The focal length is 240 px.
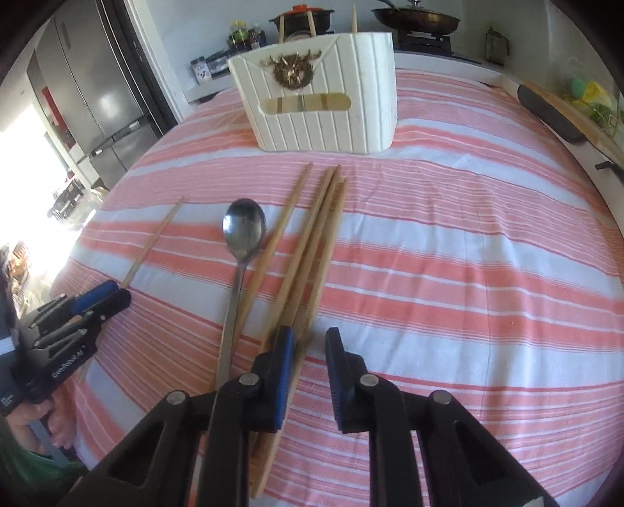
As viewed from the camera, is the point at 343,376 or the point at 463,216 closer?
the point at 343,376

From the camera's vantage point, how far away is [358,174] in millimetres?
198

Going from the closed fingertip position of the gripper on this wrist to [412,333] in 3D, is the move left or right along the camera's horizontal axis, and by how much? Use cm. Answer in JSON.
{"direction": "right", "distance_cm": 5.7}

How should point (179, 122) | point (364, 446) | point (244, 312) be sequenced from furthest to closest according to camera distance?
point (179, 122) → point (244, 312) → point (364, 446)

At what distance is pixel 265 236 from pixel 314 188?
0.062 meters

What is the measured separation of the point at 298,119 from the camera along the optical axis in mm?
206

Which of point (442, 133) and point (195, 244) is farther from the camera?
point (442, 133)

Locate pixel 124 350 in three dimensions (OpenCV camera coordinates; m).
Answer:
(-0.152, 0.067, 0.148)

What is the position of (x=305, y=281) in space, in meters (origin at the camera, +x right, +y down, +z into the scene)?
(-0.002, 0.007, 0.150)

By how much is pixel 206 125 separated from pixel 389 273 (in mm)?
455

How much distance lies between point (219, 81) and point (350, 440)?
2.975 ft

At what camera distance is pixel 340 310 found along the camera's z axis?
0.137 meters

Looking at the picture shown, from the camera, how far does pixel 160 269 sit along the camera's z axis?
188 millimetres

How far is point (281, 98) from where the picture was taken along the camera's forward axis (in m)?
0.190

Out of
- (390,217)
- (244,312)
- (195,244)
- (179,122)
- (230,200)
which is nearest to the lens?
(244,312)

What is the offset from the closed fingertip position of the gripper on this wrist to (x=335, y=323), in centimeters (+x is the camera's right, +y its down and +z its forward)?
(1.5, -0.6, 0.4)

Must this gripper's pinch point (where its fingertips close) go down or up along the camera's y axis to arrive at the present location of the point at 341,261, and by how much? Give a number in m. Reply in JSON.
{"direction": "up", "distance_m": 0.042}

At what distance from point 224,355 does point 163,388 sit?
5.4 cm

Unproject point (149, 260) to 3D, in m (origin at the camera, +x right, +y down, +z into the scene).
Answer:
(-0.155, -0.009, 0.198)

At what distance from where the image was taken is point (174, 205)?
0.786 ft

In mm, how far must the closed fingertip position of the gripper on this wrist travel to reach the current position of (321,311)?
17

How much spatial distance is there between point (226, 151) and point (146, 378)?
28.4cm

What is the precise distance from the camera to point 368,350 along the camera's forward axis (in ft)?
0.398

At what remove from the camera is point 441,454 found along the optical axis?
0.043 m

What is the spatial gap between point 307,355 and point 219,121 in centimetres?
44.5

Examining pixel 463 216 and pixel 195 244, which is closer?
pixel 463 216

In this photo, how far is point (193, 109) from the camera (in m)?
0.673
